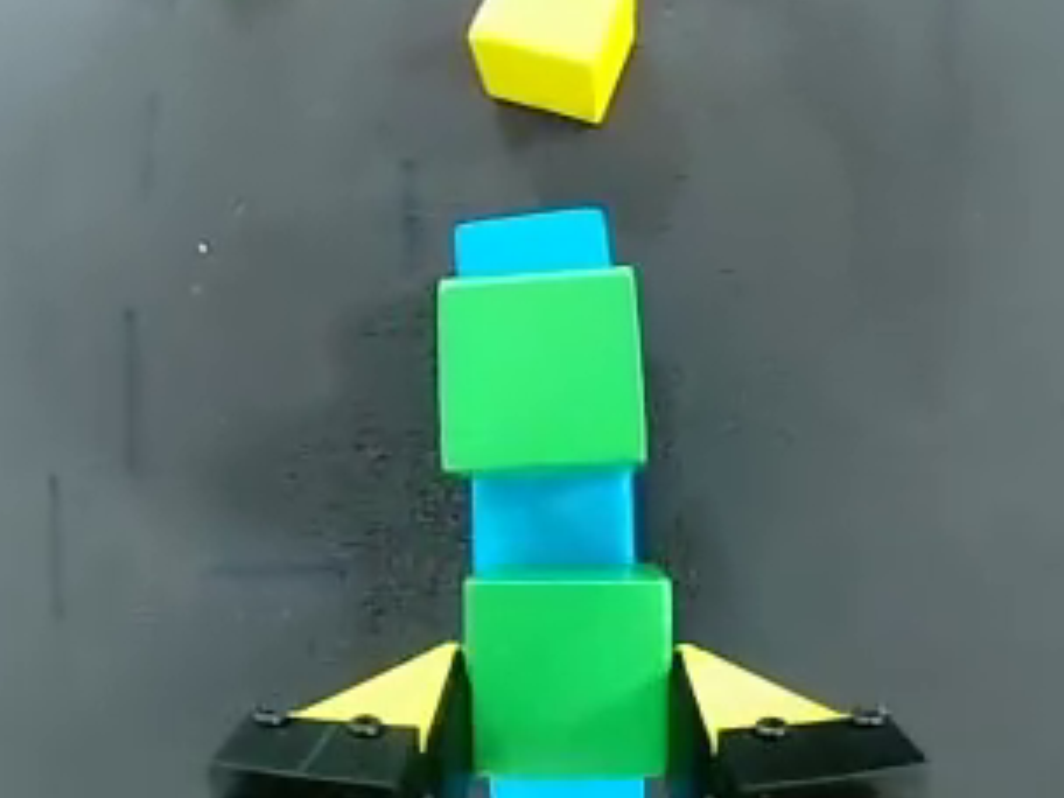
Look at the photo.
<question>Find the true width of the green cube @ <537, 344>.</question>
<answer>0.03 metres</answer>
